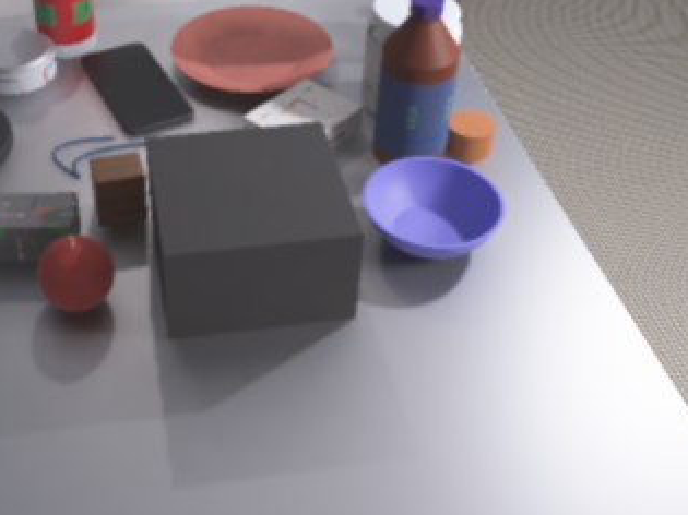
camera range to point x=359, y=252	78.0 cm
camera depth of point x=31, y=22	112.9 cm
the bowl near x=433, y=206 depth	93.1 cm
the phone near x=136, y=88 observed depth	103.1 cm
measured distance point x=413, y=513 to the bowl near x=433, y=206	31.2 cm
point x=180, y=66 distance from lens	104.6 cm
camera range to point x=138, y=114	99.8 cm
